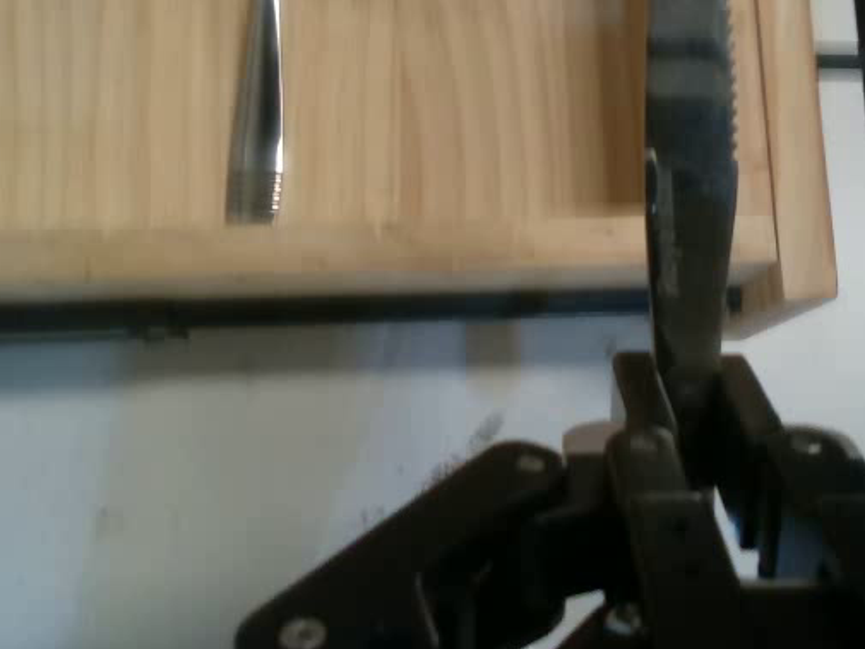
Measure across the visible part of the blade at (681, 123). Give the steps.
True size ≈ 1.4 cm
Endpoints: (646, 123), (733, 123)
Size in the image = 733 − 646 = 87 px
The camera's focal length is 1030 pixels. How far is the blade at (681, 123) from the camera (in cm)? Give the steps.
Depth = focal length × true size ÷ size in the image = 1030 × 1.4 ÷ 87 = 16.6 cm
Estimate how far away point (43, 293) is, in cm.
30.3
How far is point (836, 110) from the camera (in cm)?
43.3
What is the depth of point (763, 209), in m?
0.311
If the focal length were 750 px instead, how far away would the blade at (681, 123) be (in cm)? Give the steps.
Depth = focal length × true size ÷ size in the image = 750 × 1.4 ÷ 87 = 12.1 cm
